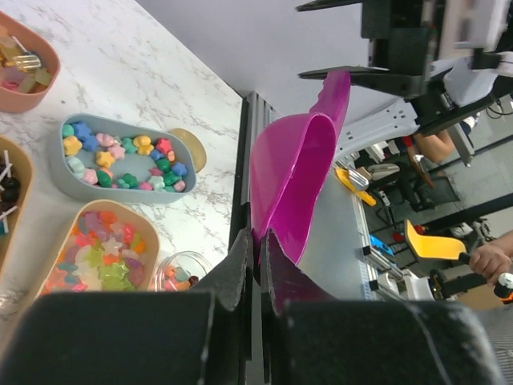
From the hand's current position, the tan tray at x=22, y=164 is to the left.
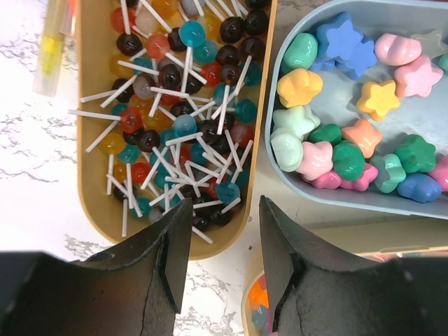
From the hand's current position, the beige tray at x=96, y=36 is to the left.
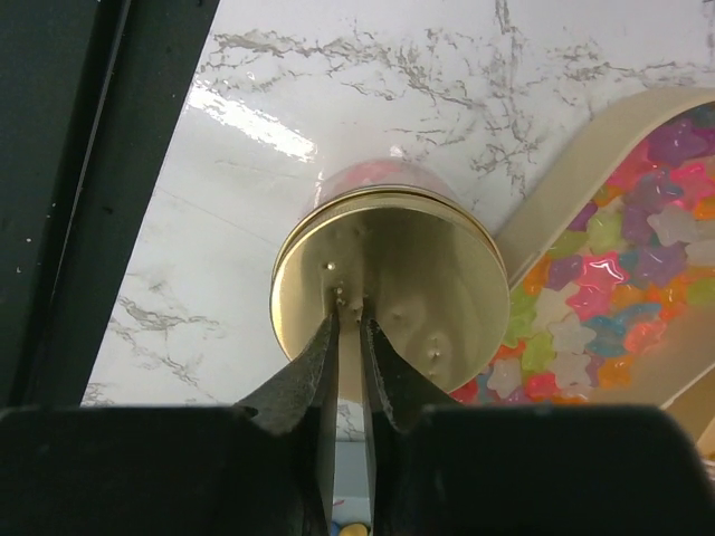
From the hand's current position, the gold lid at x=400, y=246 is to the right.
